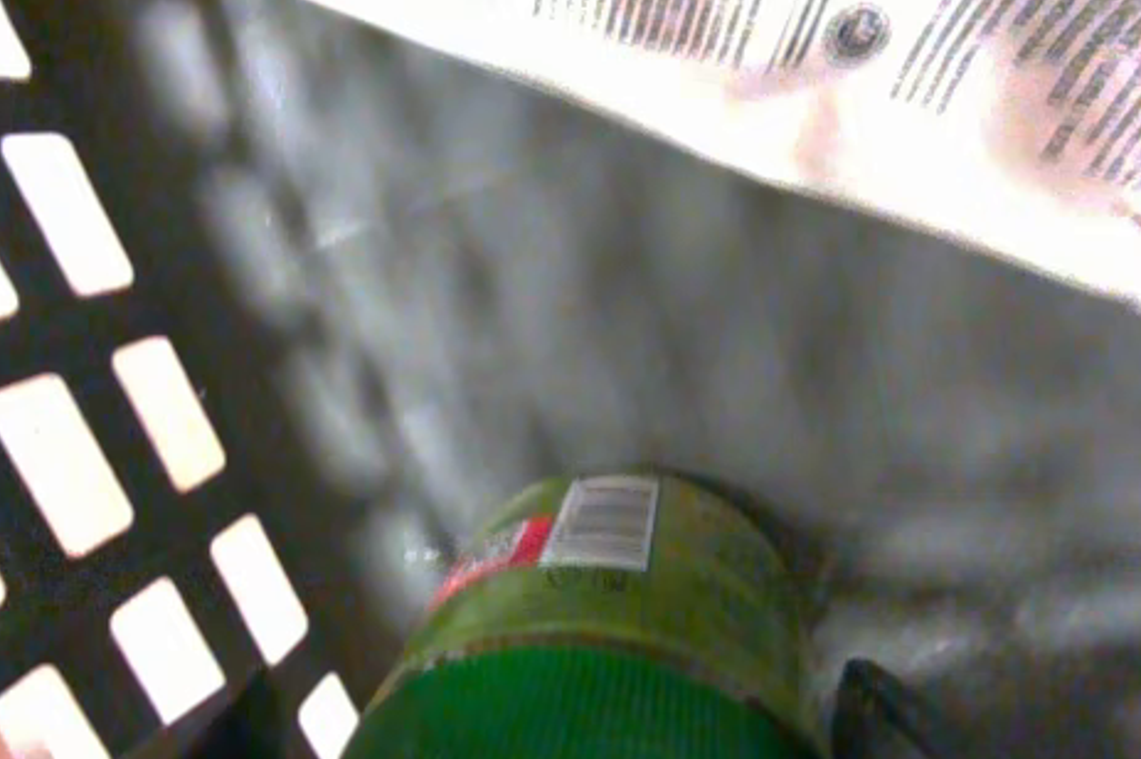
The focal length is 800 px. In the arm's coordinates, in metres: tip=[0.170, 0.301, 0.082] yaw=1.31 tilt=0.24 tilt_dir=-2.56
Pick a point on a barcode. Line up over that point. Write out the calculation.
Barcode: pixel (602, 533)
Going straight down, the gripper lands at: (557, 708)
Gap right in the image ≈ 0.002 m
Gap up in the image ≈ 0.012 m
Image right, in the arm's axes = (cos(yaw), sin(yaw)) = (cos(1.31), sin(1.31)) = (0.258, 0.966)
Image up, in the arm's axes = (-sin(yaw), cos(yaw)) = (-0.966, 0.258)
Move = gap right × image right + gap up × image up = 0.002 × (0.258, 0.966) + 0.012 × (-0.966, 0.258) = (-0.011, 0.005) m
Target = tip + move = (0.170, 0.301) + (-0.011, 0.005) = (0.159, 0.306) m
Distance to move = √((-0.011)² + 0.005²) = 0.012 m
Lined up before the move (within 0.02 m)? 0.012 < 0.02, so yes
